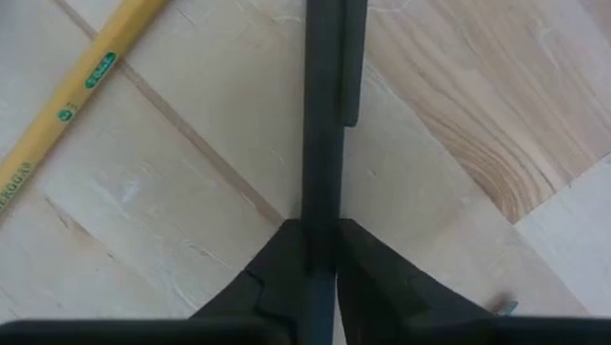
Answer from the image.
<question>Please report the distance between the lens and the pencil at 51,139.
(A) 104 millimeters
(B) 23 millimeters
(C) 49 millimeters</question>
<answer>A</answer>
<question>Guess how far the black pen at 324,102 is from the lens.
(A) 98 millimeters
(B) 214 millimeters</question>
<answer>A</answer>
<question>Estimate the distance between the camera and the surface at 357,82.
(A) 45 millimeters
(B) 99 millimeters</question>
<answer>B</answer>
<question>Not the pixel distance, the real one: how far is the black pen at 324,102 from the pencil at 51,139?
(A) 26 millimeters
(B) 43 millimeters
(C) 73 millimeters</question>
<answer>C</answer>
<question>Please give distance of the surface at 288,186 from the surface at 316,114.
(A) 47 millimeters
(B) 11 millimeters
(C) 6 millimeters
(D) 23 millimeters</question>
<answer>D</answer>
<question>Depth estimate for the surface at 482,45, please.
(A) 60 millimeters
(B) 103 millimeters</question>
<answer>B</answer>
